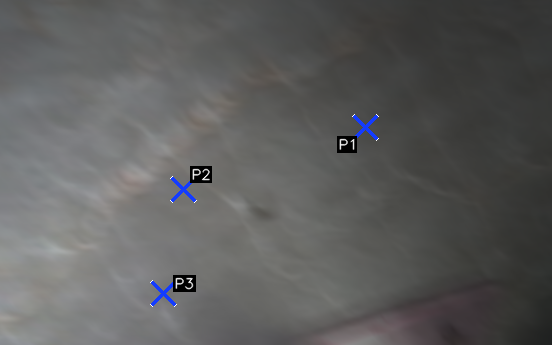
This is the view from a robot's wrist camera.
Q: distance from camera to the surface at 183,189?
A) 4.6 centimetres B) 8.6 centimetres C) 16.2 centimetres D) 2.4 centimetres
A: B)
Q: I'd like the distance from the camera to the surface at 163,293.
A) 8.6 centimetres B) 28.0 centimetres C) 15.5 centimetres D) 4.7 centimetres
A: A)
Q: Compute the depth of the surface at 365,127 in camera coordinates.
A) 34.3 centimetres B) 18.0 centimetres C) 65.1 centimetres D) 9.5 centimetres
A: D)
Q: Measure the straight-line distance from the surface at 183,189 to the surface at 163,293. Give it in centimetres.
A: 1.9 centimetres.
